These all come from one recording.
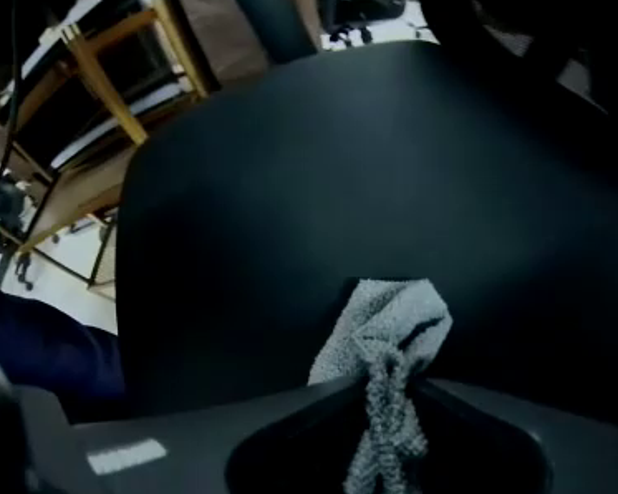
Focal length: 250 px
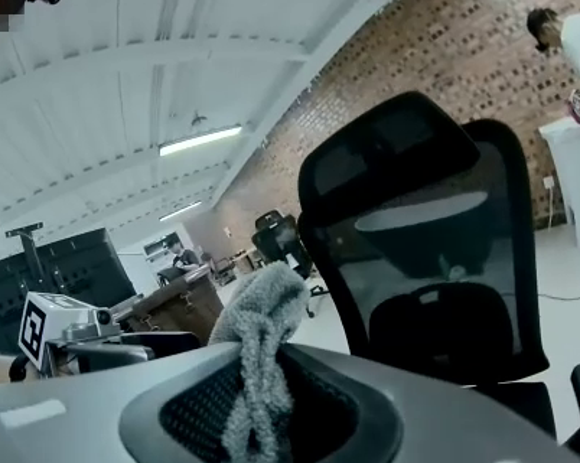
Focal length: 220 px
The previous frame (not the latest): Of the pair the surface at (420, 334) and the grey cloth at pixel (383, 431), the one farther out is the surface at (420, 334).
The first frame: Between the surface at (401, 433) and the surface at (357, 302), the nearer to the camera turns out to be the surface at (401, 433).
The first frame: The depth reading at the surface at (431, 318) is 10 cm.
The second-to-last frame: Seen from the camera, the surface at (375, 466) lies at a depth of 8 cm.
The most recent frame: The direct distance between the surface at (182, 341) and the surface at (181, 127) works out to 318 cm.
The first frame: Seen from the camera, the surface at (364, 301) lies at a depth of 12 cm.
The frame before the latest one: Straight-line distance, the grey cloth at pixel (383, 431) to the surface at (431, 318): 5 cm.
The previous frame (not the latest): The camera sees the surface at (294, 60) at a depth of 30 cm.
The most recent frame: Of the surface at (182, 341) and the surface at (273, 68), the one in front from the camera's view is the surface at (182, 341).
